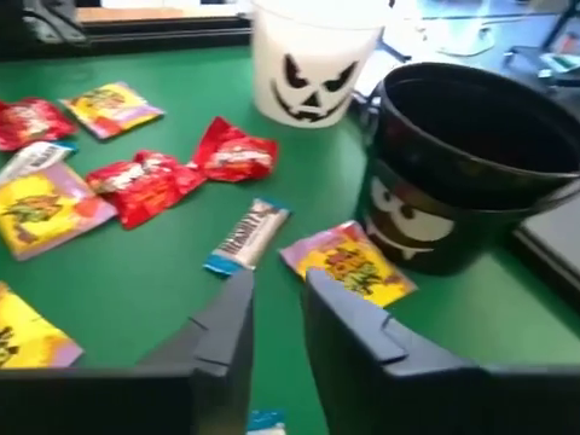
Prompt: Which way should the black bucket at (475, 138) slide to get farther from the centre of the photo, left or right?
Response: Right.

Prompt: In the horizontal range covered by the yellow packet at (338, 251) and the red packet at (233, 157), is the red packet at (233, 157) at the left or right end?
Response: Left.

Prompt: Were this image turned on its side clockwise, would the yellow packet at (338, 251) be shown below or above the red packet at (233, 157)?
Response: Below.

